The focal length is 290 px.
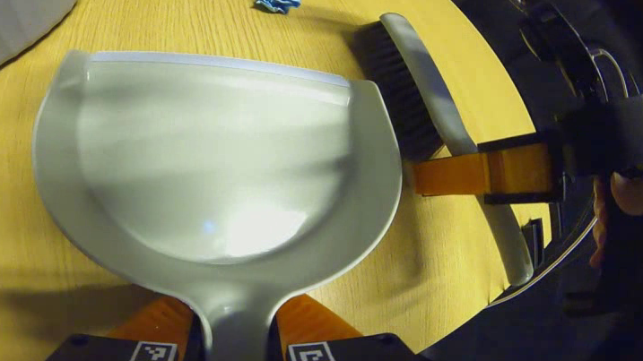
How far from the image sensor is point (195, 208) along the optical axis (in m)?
0.140

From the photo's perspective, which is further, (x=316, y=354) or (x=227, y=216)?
(x=227, y=216)

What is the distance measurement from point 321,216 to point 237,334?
0.089 m

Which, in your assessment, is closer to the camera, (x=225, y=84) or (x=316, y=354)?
(x=316, y=354)

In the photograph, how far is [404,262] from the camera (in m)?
0.221

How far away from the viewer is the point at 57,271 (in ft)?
0.356

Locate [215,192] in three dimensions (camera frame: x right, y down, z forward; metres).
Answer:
(-0.057, 0.007, 0.147)

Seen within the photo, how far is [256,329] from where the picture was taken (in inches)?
3.84

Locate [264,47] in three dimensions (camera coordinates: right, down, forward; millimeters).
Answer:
(-39, -122, 206)

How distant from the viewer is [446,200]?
0.256 m

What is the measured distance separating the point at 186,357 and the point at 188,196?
0.097 metres

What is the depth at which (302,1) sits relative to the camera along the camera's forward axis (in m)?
0.246

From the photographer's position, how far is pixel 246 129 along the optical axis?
0.161 meters

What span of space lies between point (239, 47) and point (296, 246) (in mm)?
172

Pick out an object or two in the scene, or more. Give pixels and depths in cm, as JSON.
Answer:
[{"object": "grey dustpan", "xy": [214, 158], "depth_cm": 15.0}]

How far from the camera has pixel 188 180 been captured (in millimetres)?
142

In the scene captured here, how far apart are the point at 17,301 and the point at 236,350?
15.6 centimetres
